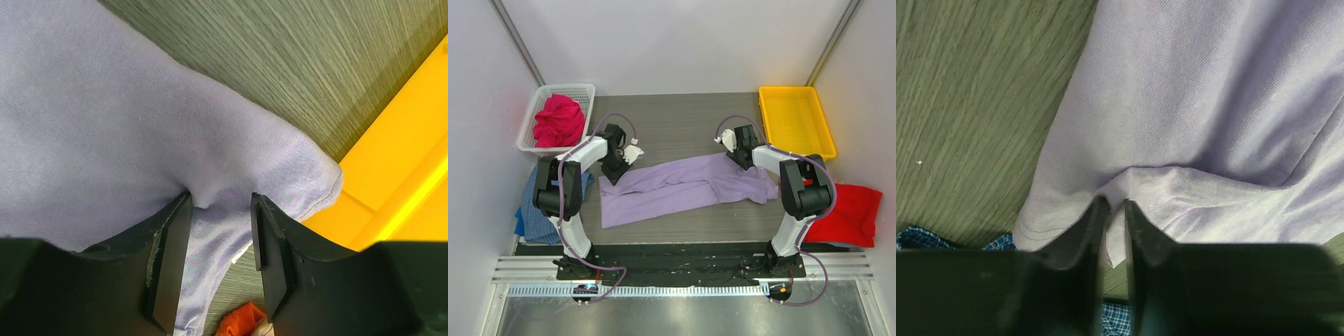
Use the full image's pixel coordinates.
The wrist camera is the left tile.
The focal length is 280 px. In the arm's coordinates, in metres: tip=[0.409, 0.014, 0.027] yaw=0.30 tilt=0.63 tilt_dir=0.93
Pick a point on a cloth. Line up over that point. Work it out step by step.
Cloth: pixel (141, 119)
Where the gripper would land: (218, 199)
Error right in the picture ≈ -0.034 m
Error up in the picture ≈ 0.050 m
Picture right, in the arm's axes = (cos(yaw), sin(yaw)) = (cos(0.30), sin(0.30)) = (0.955, 0.296)
Picture up, in the arm's axes = (-sin(yaw), cos(yaw)) = (-0.296, 0.955)
Move = error right · picture right + error up · picture up = -0.034 · (0.955, 0.296) + 0.050 · (-0.296, 0.955) = (-0.047, 0.038) m
Target = tip + move = (0.409, 0.014) + (-0.047, 0.038) = (0.362, 0.052) m
Length of the move = √((-0.047)² + 0.038²) = 0.060 m
Already lined up (within 0.02 m)? 0.060 ≥ 0.02, so no
